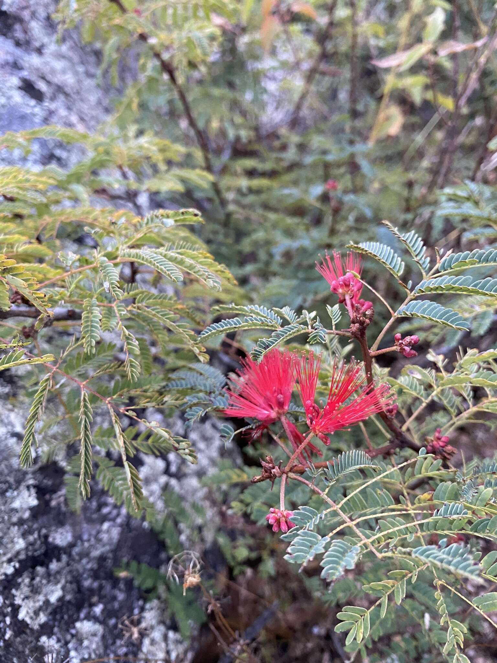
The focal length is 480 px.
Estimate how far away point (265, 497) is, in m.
0.237
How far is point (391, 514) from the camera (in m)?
0.177
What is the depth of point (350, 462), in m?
0.176
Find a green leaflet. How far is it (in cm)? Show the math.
Location: (85, 445)
Endpoints: (83, 389), (85, 498)
Size in pixels = sqrt((85 - 83)^2 + (498 - 389)^2) = 109 px
Physical size: about 4.1 cm
Depth = focal length * physical size / size in pixels = 480 * 4.1 / 109 = 18.1 cm
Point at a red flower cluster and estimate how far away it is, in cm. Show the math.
Location: (279, 385)
Endpoints: (227, 392), (392, 402)
Size in pixels = sqrt((392 - 227)^2 + (402 - 392)^2) = 165 px
Physical size: about 6.3 cm
Depth = focal length * physical size / size in pixels = 480 * 6.3 / 165 = 18.3 cm
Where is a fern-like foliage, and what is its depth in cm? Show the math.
Location: (433, 313)
Endpoints: (401, 306), (468, 323)
Size in pixels = sqrt((468 - 401)^2 + (323 - 306)^2) = 69 px
Physical size: about 2.5 cm
Depth = focal length * physical size / size in pixels = 480 * 2.5 / 69 = 17.4 cm
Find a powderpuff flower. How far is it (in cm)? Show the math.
Location: (338, 396)
Endpoints: (297, 385), (390, 406)
Size in pixels = sqrt((390 - 297)^2 + (406 - 385)^2) = 95 px
Physical size: about 3.5 cm
Depth = focal length * physical size / size in pixels = 480 * 3.5 / 95 = 17.7 cm
